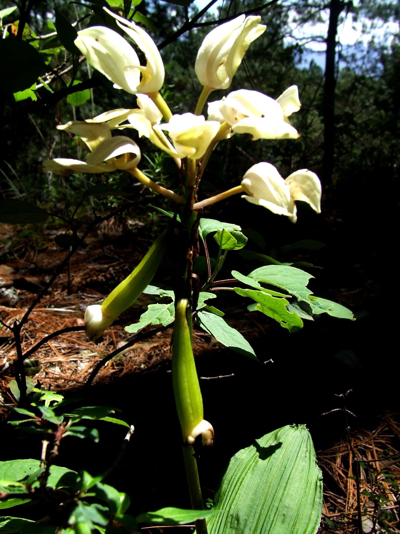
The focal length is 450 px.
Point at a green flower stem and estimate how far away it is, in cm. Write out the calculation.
Location: (155, 185)
Opposite edges: (127, 169), (184, 203)
Apparent span = sqrt((184 - 127)^2 + (203 - 169)^2) = 66 px
Actual span ≈ 2.2 cm
Depth = focal length * actual span / apparent span = 450 * 2.2 / 66 = 15.0 cm
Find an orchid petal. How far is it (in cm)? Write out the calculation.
Location: (305, 188)
Opposite edges: (293, 172), (320, 212)
Apparent span = sqrt((320 - 293)^2 + (212 - 172)^2) = 48 px
Actual span ≈ 1.5 cm
Depth = focal length * actual span / apparent span = 450 * 1.5 / 48 = 14.1 cm
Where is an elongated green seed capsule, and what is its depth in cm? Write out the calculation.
Location: (187, 382)
Opposite edges: (176, 302), (193, 441)
Apparent span = sqrt((193 - 176)^2 + (441 - 302)^2) = 140 px
Actual span ≈ 4.6 cm
Depth = focal length * actual span / apparent span = 450 * 4.6 / 140 = 14.8 cm
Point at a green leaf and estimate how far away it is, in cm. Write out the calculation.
Location: (289, 283)
Opposite edges: (233, 275), (329, 306)
Apparent span = sqrt((329 - 233)^2 + (306 - 275)^2) = 101 px
Actual span ≈ 4.2 cm
Depth = focal length * actual span / apparent span = 450 * 4.2 / 101 = 18.7 cm
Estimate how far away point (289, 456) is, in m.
0.192
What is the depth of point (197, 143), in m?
0.128
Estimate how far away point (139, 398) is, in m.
0.267
